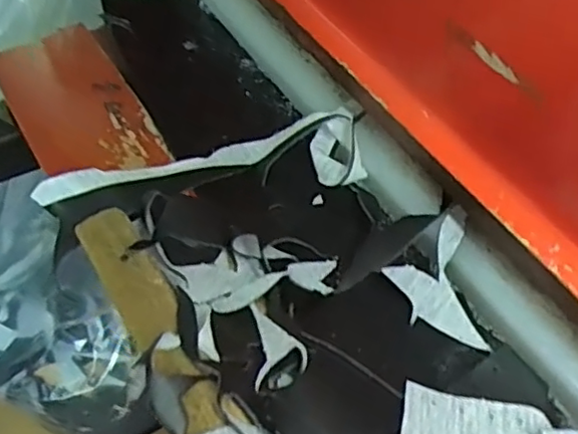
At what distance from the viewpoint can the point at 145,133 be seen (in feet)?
2.010

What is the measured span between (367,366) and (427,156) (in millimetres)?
168

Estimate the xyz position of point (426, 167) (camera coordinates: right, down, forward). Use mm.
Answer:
(108, -39, 514)

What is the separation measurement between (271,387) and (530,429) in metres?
0.178

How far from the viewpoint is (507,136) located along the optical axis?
0.510 m

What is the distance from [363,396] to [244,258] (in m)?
0.152

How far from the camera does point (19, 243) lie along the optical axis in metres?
1.038

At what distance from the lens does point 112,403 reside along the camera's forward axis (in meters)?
1.203

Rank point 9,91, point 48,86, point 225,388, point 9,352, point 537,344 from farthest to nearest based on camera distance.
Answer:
point 9,352 → point 48,86 → point 9,91 → point 537,344 → point 225,388

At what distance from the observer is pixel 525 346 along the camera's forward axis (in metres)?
0.482

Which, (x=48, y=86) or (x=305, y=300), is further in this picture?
(x=48, y=86)

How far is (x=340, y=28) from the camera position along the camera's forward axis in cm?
56.6

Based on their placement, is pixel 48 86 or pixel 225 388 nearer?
pixel 225 388

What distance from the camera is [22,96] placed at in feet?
2.214

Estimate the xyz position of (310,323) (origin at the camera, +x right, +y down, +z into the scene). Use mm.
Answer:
(16, 78, 479)

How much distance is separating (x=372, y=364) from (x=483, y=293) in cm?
10.8

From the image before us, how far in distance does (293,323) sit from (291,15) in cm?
29.2

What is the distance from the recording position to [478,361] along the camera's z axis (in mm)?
482

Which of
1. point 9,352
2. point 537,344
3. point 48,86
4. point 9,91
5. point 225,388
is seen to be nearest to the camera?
point 225,388

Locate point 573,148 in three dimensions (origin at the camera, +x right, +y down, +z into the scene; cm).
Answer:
(22.1, -5.3, 50.8)

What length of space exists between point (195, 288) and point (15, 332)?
686 millimetres

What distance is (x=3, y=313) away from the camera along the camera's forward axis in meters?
1.013
